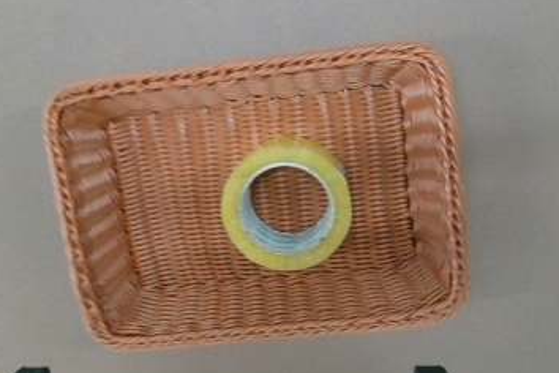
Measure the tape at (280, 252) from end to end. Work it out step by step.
Actual size ≈ 11.6 cm
Edges: (223, 223), (348, 189)
Size in the image = √((348 − 223)² + (223 − 189)²) = 130 px
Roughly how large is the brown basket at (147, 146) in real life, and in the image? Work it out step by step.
Actual size ≈ 33.9 cm
Edges: (63, 224), (460, 177)
Size in the image = √((460 − 63)² + (224 − 177)²) = 400 px
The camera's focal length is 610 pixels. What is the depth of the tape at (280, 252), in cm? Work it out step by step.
Distance = focal length × actual size ÷ size in the image = 610 × 11.6 ÷ 130 = 54.4 cm
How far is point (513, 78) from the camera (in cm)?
54.9
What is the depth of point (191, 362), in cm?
61.7
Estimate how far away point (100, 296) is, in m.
0.557
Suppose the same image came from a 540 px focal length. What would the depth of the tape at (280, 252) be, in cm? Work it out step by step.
Distance = focal length × actual size ÷ size in the image = 540 × 11.6 ÷ 130 = 48.2 cm
